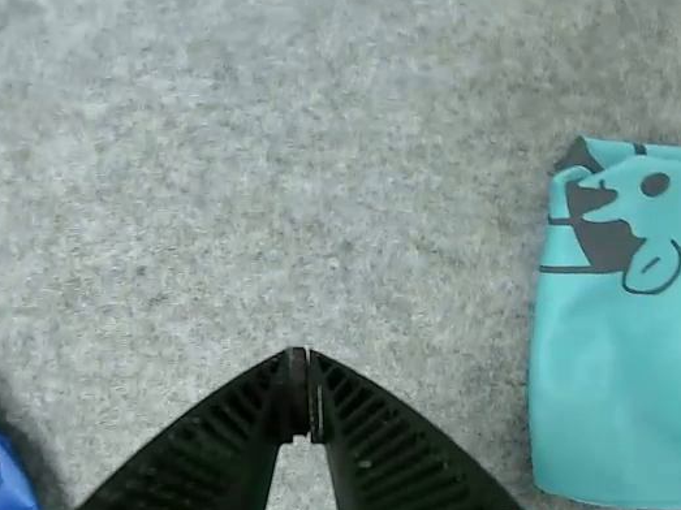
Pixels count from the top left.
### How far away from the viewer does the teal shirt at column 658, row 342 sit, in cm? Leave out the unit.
24.0

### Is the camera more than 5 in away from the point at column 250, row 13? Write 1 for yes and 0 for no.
1

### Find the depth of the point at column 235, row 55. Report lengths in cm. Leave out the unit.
23.8

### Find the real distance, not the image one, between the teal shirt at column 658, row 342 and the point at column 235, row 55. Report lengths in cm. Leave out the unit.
20.4

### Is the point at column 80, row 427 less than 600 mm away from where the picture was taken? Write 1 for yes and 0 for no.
1

